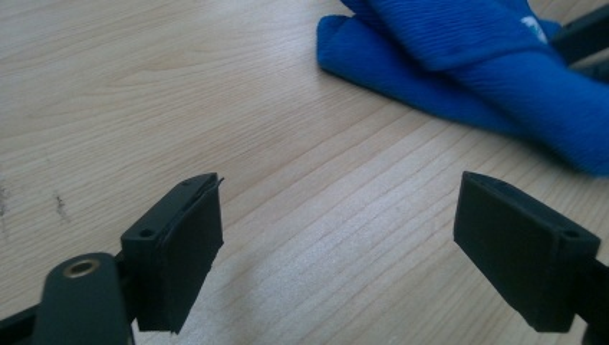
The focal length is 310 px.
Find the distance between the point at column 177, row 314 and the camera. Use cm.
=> 7 centimetres
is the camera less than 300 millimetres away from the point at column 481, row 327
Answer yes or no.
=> yes
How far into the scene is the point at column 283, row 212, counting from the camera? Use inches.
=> 5 inches
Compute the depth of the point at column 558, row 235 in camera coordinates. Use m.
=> 0.06 metres
